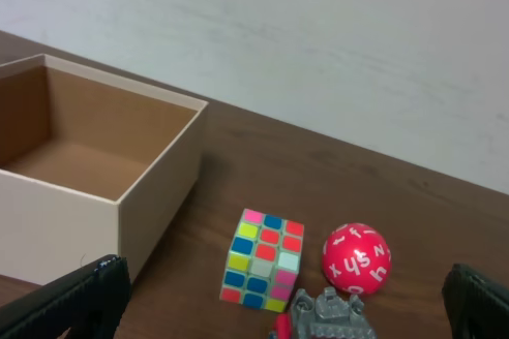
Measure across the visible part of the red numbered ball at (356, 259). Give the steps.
Physical span ≈ 5.9 cm
Opposite edges: (322, 259), (389, 259)
Span in pixels = 389 − 322 = 67 px
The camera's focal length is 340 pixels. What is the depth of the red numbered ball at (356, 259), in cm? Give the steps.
Depth = focal length × physical span / span in pixels = 340 × 5.9 / 67 = 29.9 cm
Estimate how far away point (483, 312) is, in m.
0.077
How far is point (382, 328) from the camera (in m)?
0.294
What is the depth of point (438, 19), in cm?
49.3
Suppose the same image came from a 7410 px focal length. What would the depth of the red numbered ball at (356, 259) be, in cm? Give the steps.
Depth = focal length × physical span / span in pixels = 7410 × 5.9 / 67 = 652.5 cm
